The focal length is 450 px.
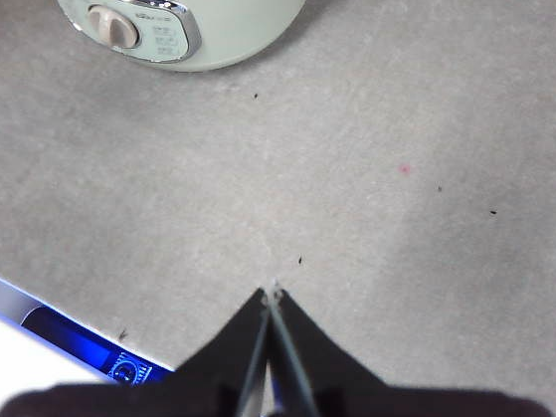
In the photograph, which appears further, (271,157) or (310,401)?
(271,157)

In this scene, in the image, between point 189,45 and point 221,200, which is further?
point 221,200

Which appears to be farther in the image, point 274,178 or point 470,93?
point 470,93

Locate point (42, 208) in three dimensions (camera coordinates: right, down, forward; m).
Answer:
(-0.211, 0.000, 0.403)

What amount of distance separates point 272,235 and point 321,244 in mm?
46

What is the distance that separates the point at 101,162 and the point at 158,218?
76mm

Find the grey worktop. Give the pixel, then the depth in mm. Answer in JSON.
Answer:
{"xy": [426, 123], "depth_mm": 444}

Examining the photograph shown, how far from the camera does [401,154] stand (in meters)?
0.43

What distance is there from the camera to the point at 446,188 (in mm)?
429

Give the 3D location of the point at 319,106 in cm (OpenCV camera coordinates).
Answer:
(4.1, -10.0, 44.4)

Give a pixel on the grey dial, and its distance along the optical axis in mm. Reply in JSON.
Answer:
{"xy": [112, 26], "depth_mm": 343}

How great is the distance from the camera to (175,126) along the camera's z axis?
43.0 centimetres

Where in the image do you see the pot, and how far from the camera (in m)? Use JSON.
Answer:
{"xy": [182, 19], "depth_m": 0.341}

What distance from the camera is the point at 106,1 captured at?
32.8 centimetres

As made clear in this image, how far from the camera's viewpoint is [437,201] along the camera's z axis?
425mm

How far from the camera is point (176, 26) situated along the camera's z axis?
34.4cm

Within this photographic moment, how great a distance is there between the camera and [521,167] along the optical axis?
1.435ft

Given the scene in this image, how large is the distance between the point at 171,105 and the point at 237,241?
0.486 ft

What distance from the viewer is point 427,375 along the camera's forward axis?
1.266ft

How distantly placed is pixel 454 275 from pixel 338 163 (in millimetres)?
146
